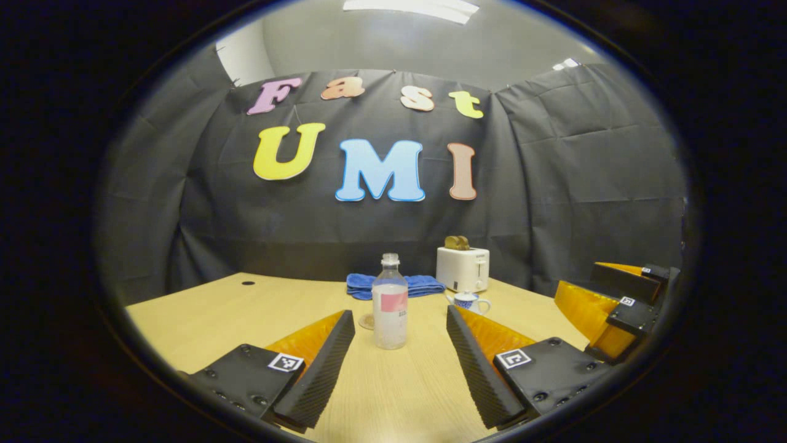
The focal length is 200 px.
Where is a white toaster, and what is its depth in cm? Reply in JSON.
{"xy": [463, 265], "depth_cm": 63.5}
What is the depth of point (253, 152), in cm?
76.7
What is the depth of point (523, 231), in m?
0.862
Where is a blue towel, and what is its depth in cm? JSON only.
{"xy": [422, 283], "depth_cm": 68.3}
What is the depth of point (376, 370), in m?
0.236
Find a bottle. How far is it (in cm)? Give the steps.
Position in the image: (389, 285)
Opposite edges: (372, 301), (407, 301)
Size in pixels = 407 - 372 = 35 px
Real size ~ 5.9 cm
Distance = focal length * real size / size in pixels = 200 * 5.9 / 35 = 33.7 cm
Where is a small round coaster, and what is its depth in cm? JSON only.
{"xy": [367, 320], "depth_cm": 43.6}
